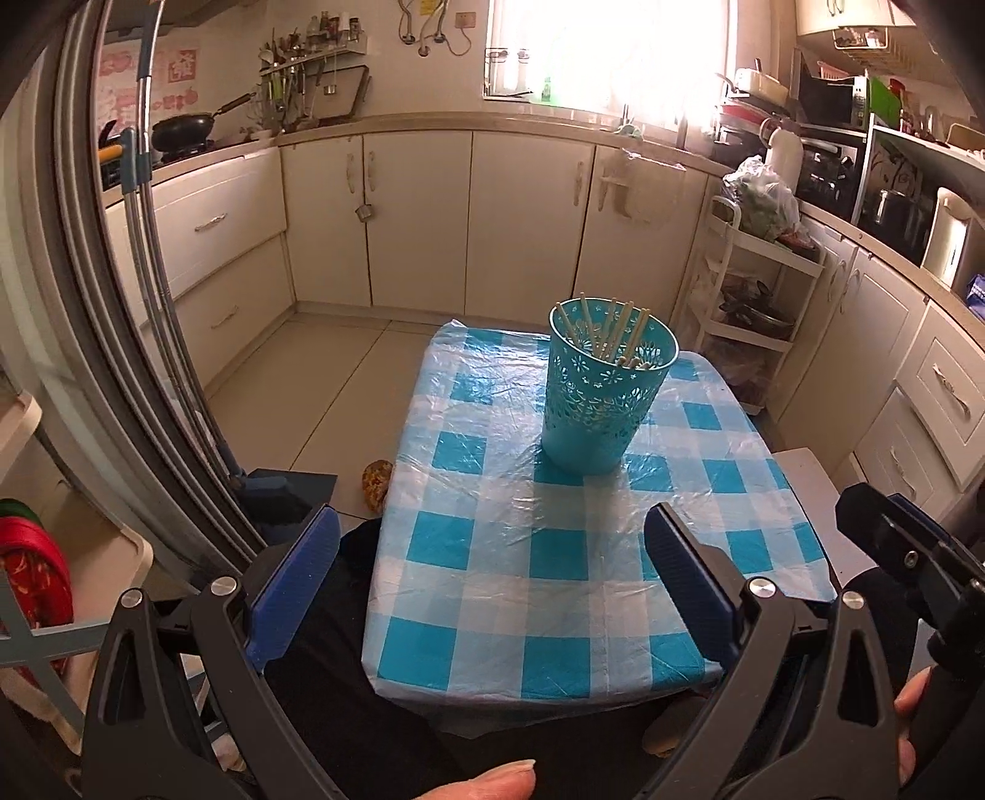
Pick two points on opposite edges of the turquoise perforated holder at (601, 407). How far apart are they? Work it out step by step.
Actual size ≈ 10.5 cm
Opposite edges: (547, 379), (651, 404)
Size in the image = sqrt((651 - 547)^2 + (404 - 379)^2) = 107 px
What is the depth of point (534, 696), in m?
0.222
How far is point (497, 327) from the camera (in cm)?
137.9
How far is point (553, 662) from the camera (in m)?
0.245
